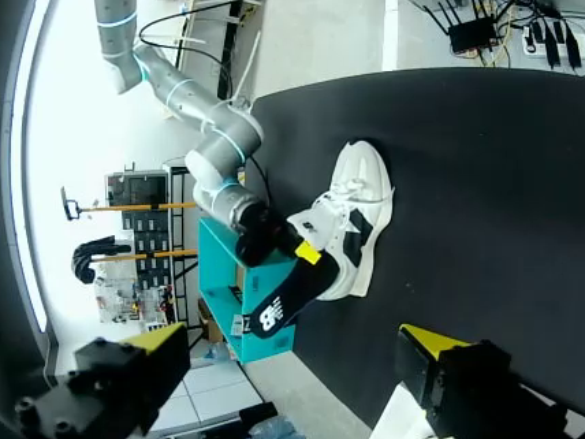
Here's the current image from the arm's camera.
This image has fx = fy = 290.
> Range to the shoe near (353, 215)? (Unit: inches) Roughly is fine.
18
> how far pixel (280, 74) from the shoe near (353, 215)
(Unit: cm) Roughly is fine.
212
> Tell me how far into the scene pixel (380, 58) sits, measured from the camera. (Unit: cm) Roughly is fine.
133
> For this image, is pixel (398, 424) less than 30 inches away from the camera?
Yes
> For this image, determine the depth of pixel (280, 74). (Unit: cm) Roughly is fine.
218
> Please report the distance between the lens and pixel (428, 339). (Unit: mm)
81
